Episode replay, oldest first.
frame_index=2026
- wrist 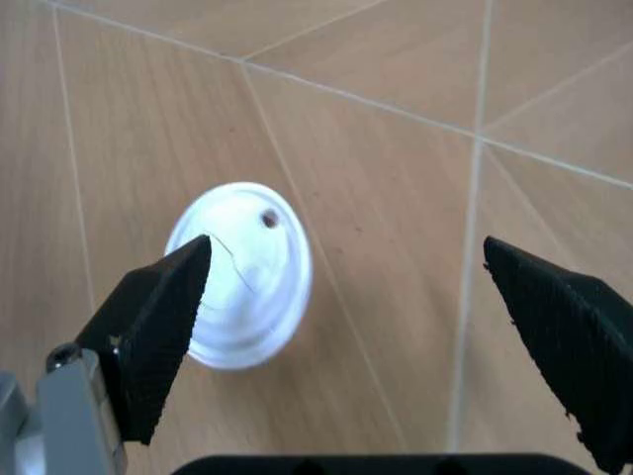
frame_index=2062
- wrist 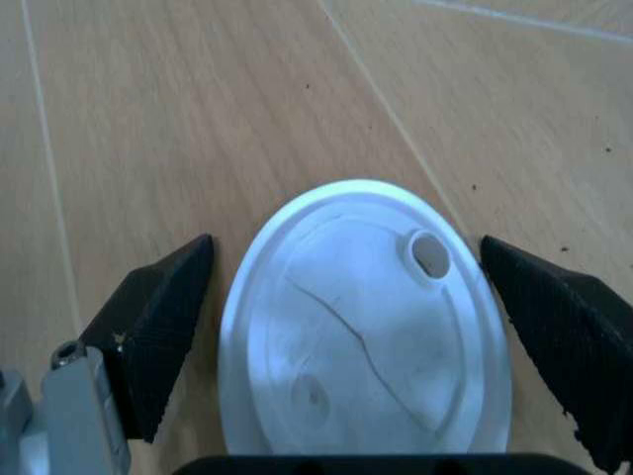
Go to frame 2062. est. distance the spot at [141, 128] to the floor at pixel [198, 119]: 3.0 cm
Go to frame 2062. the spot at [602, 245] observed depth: 13.3 cm
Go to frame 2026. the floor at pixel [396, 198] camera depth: 24.7 cm
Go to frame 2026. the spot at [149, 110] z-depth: 27.9 cm
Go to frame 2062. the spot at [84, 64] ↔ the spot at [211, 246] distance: 13.5 cm
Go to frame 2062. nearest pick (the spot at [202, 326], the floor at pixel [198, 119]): the spot at [202, 326]
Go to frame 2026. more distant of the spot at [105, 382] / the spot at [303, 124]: the spot at [303, 124]
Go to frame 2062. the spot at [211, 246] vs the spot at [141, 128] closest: the spot at [211, 246]
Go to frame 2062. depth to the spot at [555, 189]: 14.2 cm
